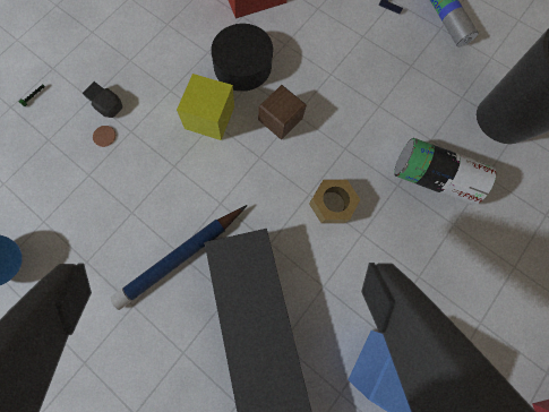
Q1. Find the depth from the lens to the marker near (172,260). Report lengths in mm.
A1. Depth: 260 millimeters.

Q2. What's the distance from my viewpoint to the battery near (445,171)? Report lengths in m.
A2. About 0.271 meters from the camera.

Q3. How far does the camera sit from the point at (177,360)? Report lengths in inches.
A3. Its depth is about 10.1 inches.

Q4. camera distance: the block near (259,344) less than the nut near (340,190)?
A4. Yep.

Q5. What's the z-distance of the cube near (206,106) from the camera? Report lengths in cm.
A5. About 26.6 centimeters.

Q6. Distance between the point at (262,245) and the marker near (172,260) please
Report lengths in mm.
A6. Straight line: 70 millimeters.

